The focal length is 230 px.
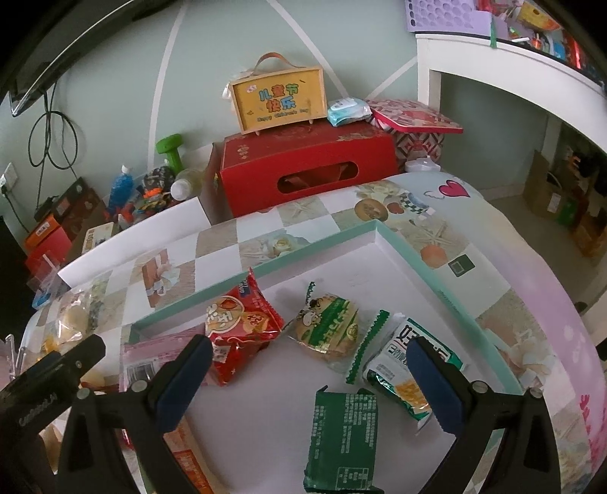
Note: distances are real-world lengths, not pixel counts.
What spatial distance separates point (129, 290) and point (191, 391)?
28.0 centimetres

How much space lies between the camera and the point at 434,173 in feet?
1.10

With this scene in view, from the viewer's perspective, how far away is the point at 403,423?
5.23 inches

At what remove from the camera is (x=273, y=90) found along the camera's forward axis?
390mm

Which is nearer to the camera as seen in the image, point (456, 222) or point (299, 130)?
point (456, 222)

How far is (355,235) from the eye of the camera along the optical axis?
0.785 ft

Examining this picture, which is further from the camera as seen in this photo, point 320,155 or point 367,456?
point 320,155

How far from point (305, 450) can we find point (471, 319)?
6.32 inches

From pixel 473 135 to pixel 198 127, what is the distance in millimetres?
972

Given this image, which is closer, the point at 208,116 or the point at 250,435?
the point at 250,435

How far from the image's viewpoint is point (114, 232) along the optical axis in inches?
16.05

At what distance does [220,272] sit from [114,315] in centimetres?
18.1

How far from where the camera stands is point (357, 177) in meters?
0.41

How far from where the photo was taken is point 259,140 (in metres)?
0.43

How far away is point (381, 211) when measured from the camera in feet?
0.94

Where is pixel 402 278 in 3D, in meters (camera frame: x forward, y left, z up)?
(0.216, -0.093, -0.010)

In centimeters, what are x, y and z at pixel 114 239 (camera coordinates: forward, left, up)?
(30.5, 33.9, 5.0)
